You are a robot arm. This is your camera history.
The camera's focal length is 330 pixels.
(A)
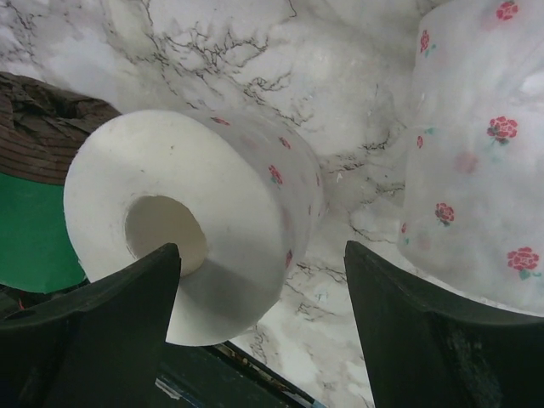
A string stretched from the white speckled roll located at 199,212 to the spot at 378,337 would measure 82 millimeters.
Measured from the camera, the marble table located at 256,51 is 227 millimeters away.
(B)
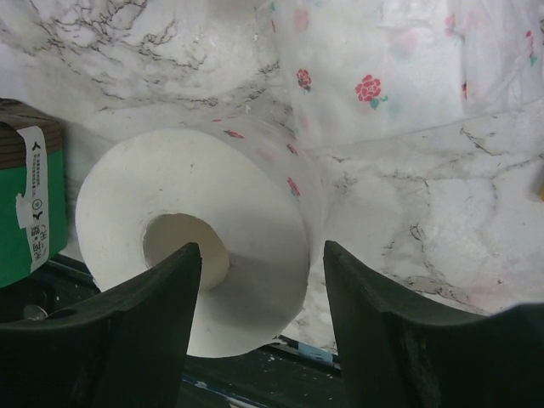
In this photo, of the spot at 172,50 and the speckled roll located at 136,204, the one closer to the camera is the speckled roll located at 136,204.
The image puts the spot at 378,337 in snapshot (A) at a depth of 99 millimeters.
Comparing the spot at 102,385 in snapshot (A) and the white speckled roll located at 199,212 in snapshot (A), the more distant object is the white speckled roll located at 199,212 in snapshot (A).
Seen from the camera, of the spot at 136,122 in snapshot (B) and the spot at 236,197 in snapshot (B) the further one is the spot at 136,122 in snapshot (B).
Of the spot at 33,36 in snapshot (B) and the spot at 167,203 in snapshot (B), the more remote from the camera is the spot at 33,36 in snapshot (B).
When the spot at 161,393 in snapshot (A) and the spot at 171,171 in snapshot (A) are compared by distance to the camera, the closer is the spot at 171,171 in snapshot (A).
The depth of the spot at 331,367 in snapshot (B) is 291 millimeters.
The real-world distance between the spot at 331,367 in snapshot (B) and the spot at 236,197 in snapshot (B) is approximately 225 millimeters.
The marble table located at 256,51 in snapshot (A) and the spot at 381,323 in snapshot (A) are 195 millimeters apart.
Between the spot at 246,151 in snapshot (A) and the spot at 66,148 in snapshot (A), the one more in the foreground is the spot at 246,151 in snapshot (A).
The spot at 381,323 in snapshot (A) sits 97 millimeters from the camera.
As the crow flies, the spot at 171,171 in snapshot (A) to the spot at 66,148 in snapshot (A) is 91 millimeters.
